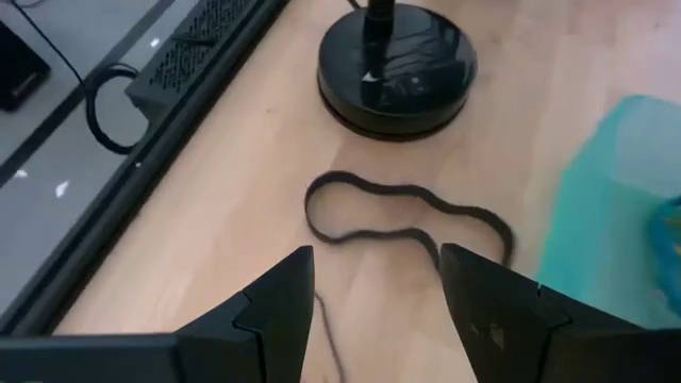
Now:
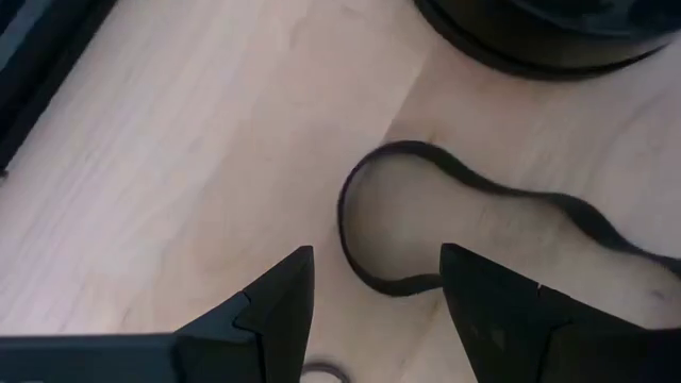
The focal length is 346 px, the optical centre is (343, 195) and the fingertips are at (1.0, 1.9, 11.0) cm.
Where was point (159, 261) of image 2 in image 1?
[213, 246]
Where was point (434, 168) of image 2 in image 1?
[352, 185]
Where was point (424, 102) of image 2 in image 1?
[343, 157]
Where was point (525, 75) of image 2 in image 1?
[391, 140]
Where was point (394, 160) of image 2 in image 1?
[331, 184]
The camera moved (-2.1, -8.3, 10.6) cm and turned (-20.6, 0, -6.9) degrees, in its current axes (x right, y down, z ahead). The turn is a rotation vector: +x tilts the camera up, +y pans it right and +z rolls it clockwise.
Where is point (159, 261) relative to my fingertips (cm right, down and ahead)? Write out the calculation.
In image 1: (213, 246)
Lens distortion: small
Corrected for the turn = (213, 246) rotated by (20.6, 0, 6.9) degrees = (213, 104)
Disparity in y = 104 - 261 = -157 px
Pixels from centre = 104 - 195 = -91 px
Depth = (focal length * move down - pixels from centre * move ahead) / disparity = (346 * (-8.3) - (-91) * 10.6) / (-157) = (-2871.8 - (-964.6)) / (-157) = -1907.2 / (-157) = 12.1 cm
Right of the camera = (x - centre x) * depth / focal length = (159 - 343) * 12.1 / 346 = -6.4 cm
Down from the camera = (y - centre y) * depth / focal length = (261 - 195) * 12.1 / 346 = 2.3 cm
Offset = (right, down, depth) - fingertips = (-6.4, 2.3, 12.1) - (1.0, 1.9, 11.0) = (-7.4, 0.4, 1.1) cm
Between the fingers? no
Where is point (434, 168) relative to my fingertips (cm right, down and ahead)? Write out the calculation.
In image 1: (352, 185)
Lens distortion: small
Corrected for the turn = (352, 185) rotated by (20.6, 0, 6.9) degrees = (362, 55)
Disparity in y = 55 - 168 = -113 px
Pixels from centre = 55 - 195 = -140 px
Depth = (focal length * move down - pixels from centre * move ahead) / disparity = (346 * (-8.3) - (-140) * 10.6) / (-113) = (-2871.8 - (-1484)) / (-113) = -1387.8 / (-113) = 12.3 cm
Right of the camera = (x - centre x) * depth / focal length = (434 - 343) * 12.3 / 346 = 3.2 cm
Down from the camera = (y - centre y) * depth / focal length = (168 - 195) * 12.3 / 346 = -1.0 cm
Offset = (right, down, depth) - fingertips = (3.2, -1.0, 12.3) - (1.0, 1.9, 11.0) = (2.2, -2.9, 1.3) cm
Between the fingers? no
